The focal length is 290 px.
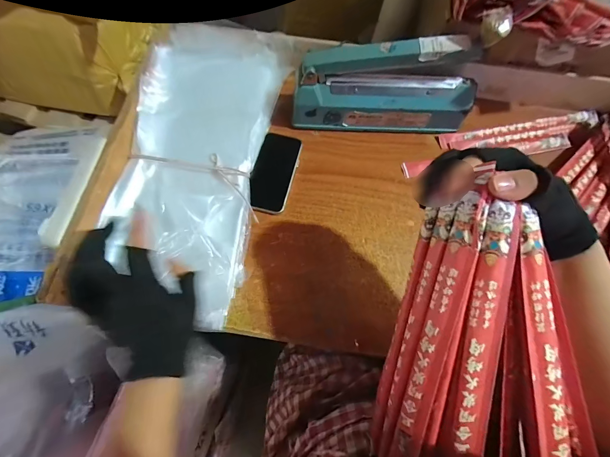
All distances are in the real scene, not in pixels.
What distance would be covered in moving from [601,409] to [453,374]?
130 millimetres

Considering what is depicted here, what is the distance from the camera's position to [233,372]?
61.2 centimetres

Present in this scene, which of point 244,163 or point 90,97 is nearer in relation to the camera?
point 244,163

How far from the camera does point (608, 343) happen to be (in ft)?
0.83

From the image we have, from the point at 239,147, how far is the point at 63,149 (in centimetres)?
50.8

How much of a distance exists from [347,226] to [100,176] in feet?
1.31

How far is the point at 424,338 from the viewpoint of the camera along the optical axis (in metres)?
0.26

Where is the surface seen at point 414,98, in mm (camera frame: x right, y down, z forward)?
(182, -217, 479)

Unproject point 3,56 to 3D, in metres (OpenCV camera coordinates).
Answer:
(-0.835, -0.477, 0.795)

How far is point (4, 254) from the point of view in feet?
1.93

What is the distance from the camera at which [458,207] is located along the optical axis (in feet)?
0.78

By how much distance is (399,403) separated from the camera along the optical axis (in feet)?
0.91

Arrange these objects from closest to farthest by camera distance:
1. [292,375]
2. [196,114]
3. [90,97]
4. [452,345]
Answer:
[452,345]
[292,375]
[196,114]
[90,97]

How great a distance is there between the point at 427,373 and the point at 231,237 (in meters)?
0.31

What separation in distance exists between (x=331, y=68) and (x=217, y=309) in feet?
1.33

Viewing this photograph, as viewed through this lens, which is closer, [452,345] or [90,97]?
[452,345]

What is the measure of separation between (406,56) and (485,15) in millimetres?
104

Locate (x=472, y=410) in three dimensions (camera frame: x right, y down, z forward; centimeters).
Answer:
(14.3, 15.5, 24.4)

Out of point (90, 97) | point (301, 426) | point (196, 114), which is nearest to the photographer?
point (301, 426)

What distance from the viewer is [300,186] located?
0.50 metres

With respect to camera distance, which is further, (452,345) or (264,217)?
(264,217)

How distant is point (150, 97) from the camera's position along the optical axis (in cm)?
49.8

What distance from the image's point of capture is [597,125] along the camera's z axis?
52.6cm
